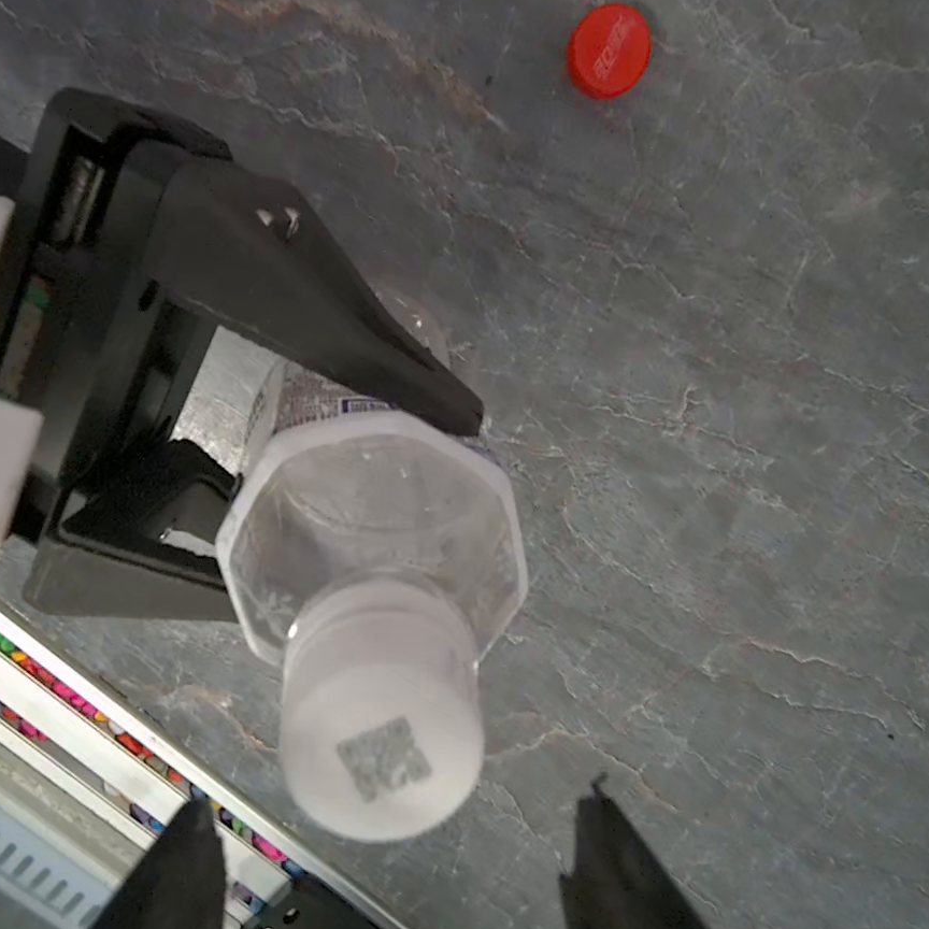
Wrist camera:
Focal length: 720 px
Can I get the width of the white cap @ (382,737) in mm? Reply in plain English.
The estimated width of the white cap @ (382,737) is 28 mm.

What's the minimum gripper opening that fits around the red cap @ (612,42) in mm? Reply in plain English.
Measured across, the red cap @ (612,42) comes to 30 mm.

closer one? the white cap @ (382,737) / the red cap @ (612,42)
Reply in plain English.
From the camera's viewpoint, the closer of the white cap @ (382,737) and the red cap @ (612,42) is the white cap.

If I drew a straight line from the white cap @ (382,737) to the red cap @ (612,42), how long would it be in mm? Reply in plain English.
A straight line from the white cap @ (382,737) to the red cap @ (612,42) would be 251 mm long.

